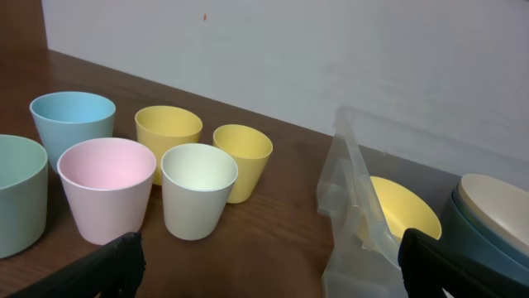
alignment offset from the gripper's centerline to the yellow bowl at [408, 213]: right: 195 millimetres, then down: 167 millimetres
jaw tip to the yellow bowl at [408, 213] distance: 338 millimetres
